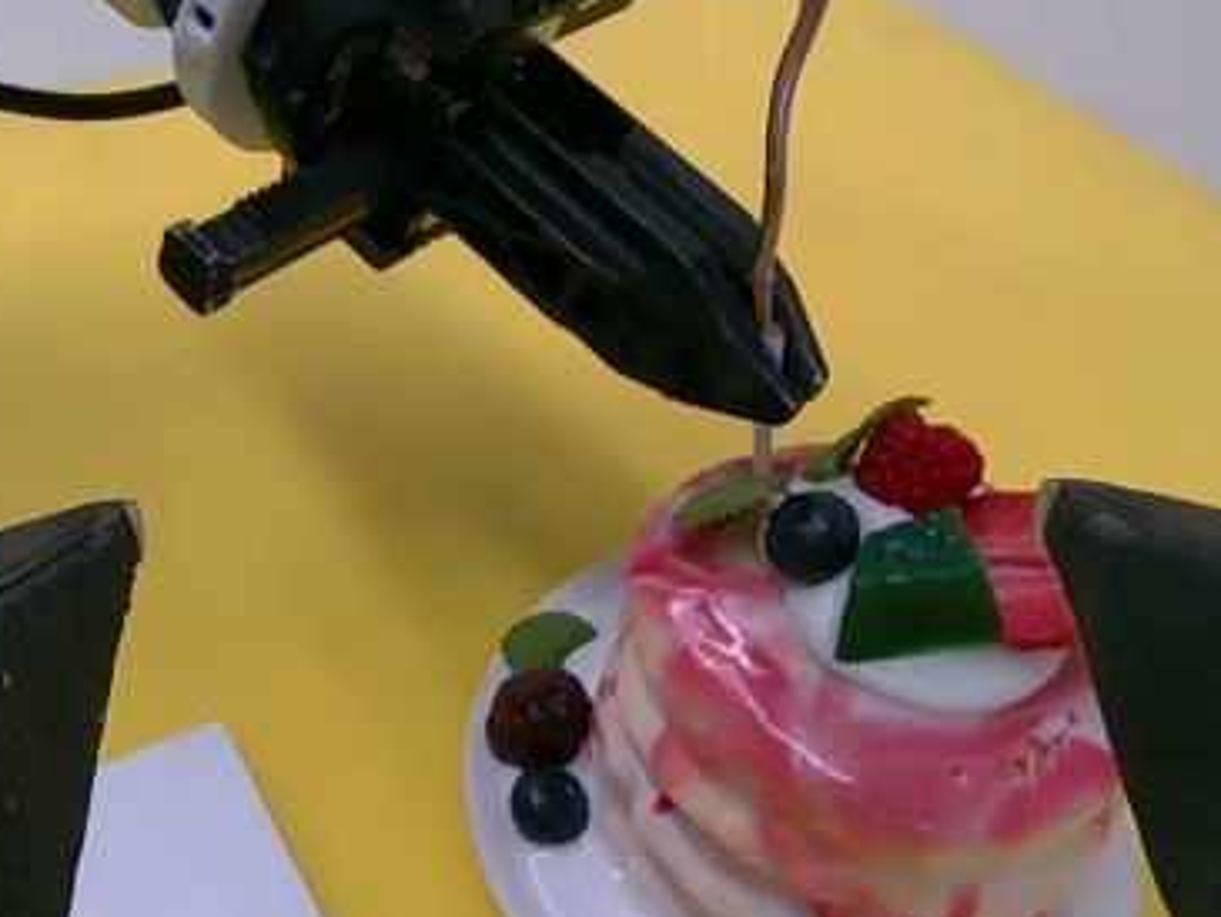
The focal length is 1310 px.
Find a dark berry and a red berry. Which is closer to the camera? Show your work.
Dark berry: pixel (540, 711), depth ≈ 24.4 cm
Red berry: pixel (921, 466), depth ≈ 20.6 cm
Compare the depths: 20.6 < 24.4
Answer: red berry
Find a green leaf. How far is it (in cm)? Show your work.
Location: (540, 644)
Edge pixels: (502, 651), (593, 629)
Size in pixels = √((593 - 502)² + (651 - 629)²) = 94 px
Physical size ≈ 1.9 cm
Depth = focal length · physical size / size in pixels = 1310 · 1.9 / 94 = 26.5 cm
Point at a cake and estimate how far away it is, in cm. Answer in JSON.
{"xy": [854, 751], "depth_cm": 18.8}
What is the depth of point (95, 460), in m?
0.316
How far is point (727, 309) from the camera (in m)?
0.216
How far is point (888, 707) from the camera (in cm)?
18.8
